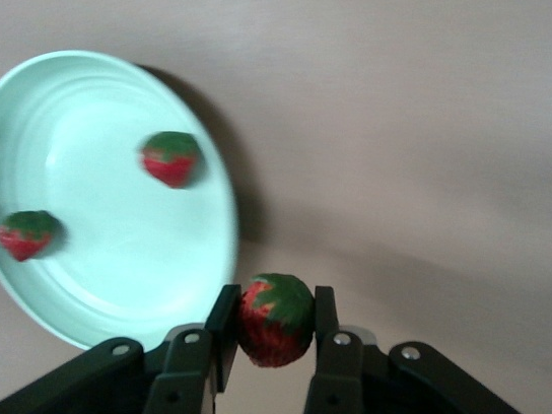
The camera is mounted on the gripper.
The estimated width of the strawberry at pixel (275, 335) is 2.7cm.
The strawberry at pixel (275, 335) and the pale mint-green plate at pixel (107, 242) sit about 19.1cm from each other.
